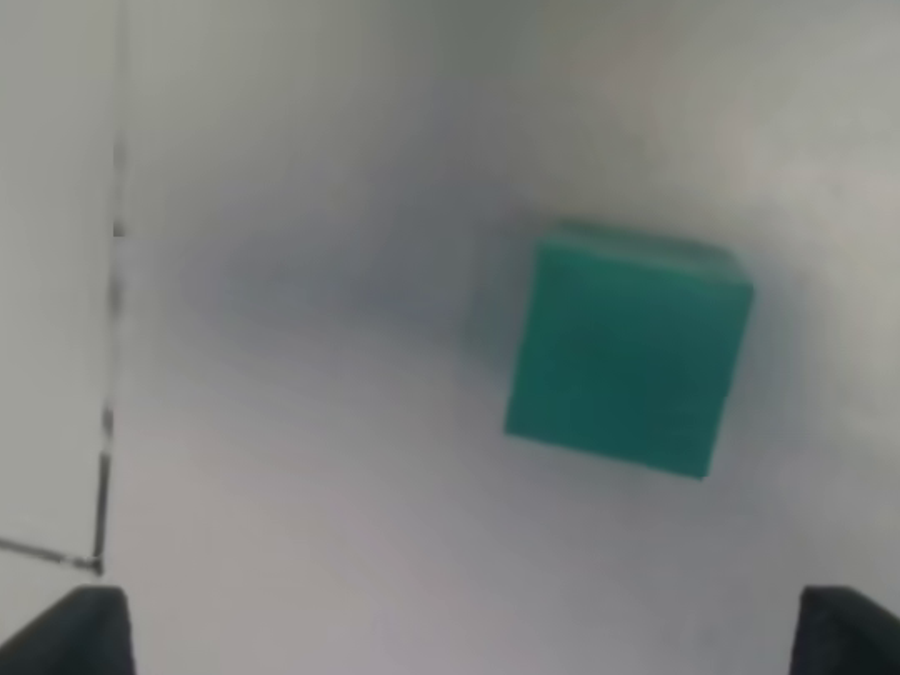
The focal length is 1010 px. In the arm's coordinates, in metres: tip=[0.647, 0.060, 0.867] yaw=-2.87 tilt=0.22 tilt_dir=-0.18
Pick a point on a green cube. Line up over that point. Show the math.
Green cube: at (629, 350)
Going straight down, the gripper lands at: (536, 408)
Gap right in the picture ~ 0.017 m
Gap up in the picture ~ 0.013 m
Picture right, in the arm's axes = (cos(yaw), sin(yaw)) = (cos(-2.87), sin(-2.87)) = (-0.963, -0.268)
Picture up, in the arm's axes = (-sin(yaw), cos(yaw)) = (0.268, -0.963)
Move = gap right * picture right + gap up * picture up = 0.017 * (-0.963, -0.268) + 0.013 * (0.268, -0.963) = (-0.013, -0.017) m
Target = tip + move = (0.647, 0.060) + (-0.013, -0.017) = (0.634, 0.043) m
Distance to move = sqrt((-0.013)**2 + (-0.017)**2) = 0.021 m
Lined up before the move (within 0.02 m)? 0.021 >= 0.02, so no
